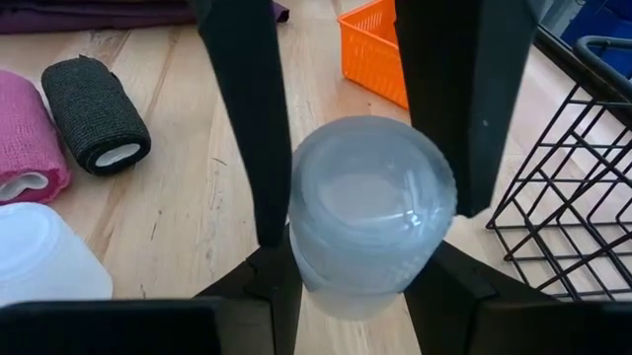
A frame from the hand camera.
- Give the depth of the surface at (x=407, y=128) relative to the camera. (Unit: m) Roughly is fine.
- ~0.06 meters
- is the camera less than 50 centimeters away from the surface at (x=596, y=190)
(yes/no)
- yes
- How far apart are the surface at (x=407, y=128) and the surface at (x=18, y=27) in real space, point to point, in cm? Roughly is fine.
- ~38 centimeters
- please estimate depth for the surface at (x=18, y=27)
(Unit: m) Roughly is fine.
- ~0.28 meters
